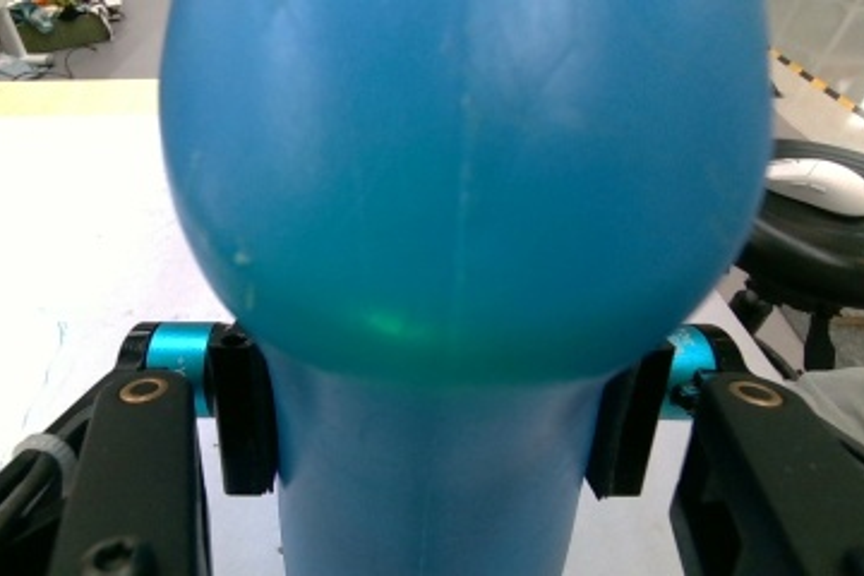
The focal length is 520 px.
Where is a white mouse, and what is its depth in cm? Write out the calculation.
Pixel: (819, 186)
Edge pixels: (816, 205), (831, 162)
Apparent span = √((831 − 816)² + (205 − 162)²) = 46 px
True span ≈ 5.1 cm
Depth = focal length × true span ÷ apparent span = 520 × 5.1 ÷ 46 = 57.7 cm
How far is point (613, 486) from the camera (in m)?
0.086
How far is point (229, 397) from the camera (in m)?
0.084
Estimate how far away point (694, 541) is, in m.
0.071
